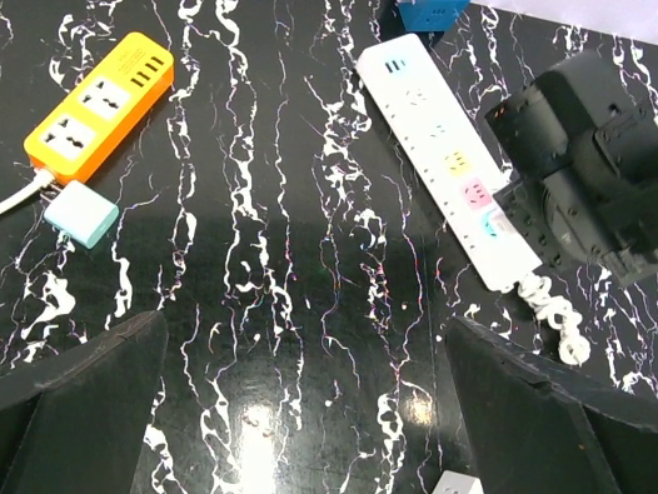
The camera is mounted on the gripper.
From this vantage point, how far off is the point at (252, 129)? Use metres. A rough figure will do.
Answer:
0.51
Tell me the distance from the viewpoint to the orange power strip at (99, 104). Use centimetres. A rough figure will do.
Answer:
43
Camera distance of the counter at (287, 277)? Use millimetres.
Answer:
471
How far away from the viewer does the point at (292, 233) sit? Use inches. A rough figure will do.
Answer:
19
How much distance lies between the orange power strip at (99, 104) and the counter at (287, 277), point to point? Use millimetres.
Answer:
230
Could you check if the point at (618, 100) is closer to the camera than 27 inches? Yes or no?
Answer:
yes
